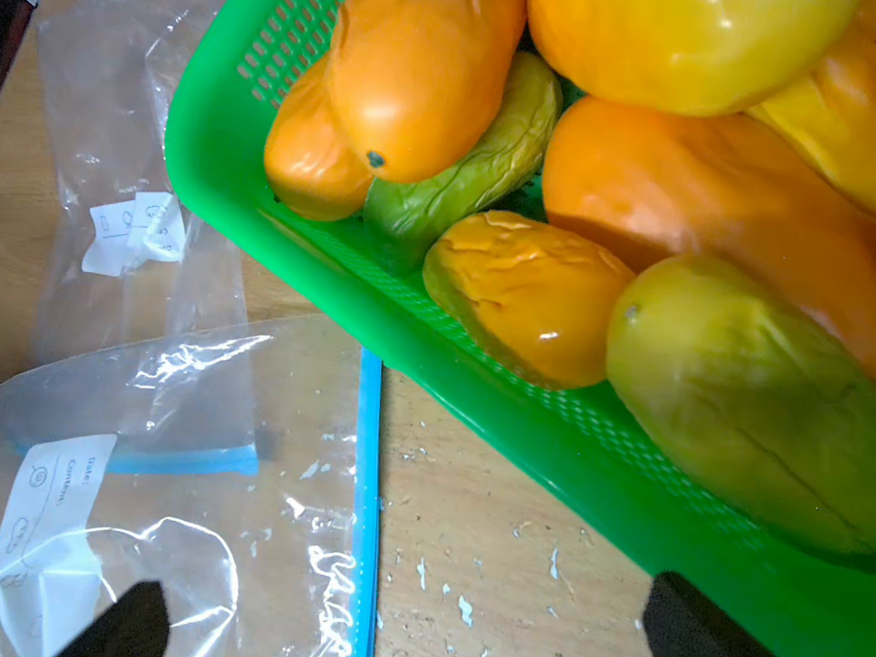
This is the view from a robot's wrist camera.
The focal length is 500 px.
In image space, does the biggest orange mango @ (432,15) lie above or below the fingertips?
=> above
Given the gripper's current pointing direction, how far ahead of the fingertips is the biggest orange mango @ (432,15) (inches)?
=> 5.9 inches
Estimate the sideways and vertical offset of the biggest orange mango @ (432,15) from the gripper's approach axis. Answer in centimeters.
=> right 1.2 centimeters; up 9.9 centimeters
